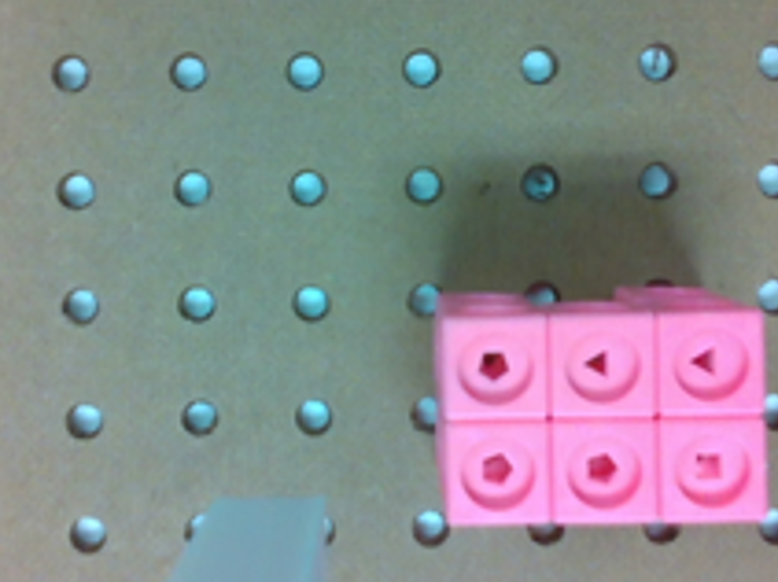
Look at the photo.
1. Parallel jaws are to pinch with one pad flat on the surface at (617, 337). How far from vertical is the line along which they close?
Around 14 deg
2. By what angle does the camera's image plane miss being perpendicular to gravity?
Around 6 deg
